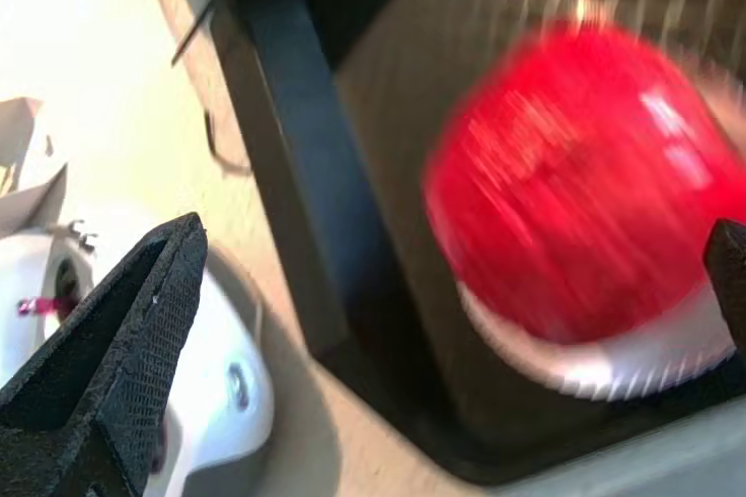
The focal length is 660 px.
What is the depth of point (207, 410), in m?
0.261
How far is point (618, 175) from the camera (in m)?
0.134
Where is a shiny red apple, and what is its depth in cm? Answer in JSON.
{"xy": [589, 172], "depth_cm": 13.6}
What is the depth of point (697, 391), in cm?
18.4
